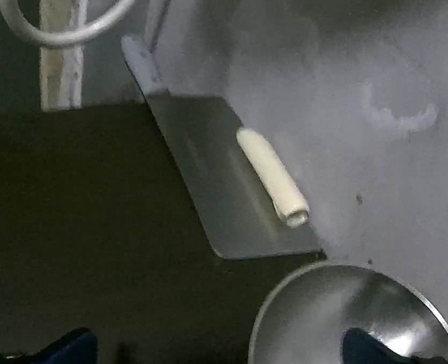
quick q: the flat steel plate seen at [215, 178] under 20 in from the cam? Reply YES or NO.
YES
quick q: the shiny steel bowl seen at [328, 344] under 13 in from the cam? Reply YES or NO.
YES
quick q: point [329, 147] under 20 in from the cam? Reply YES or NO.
YES
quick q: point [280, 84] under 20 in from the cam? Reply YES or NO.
YES
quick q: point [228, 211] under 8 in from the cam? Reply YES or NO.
NO
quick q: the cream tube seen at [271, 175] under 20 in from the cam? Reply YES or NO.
YES
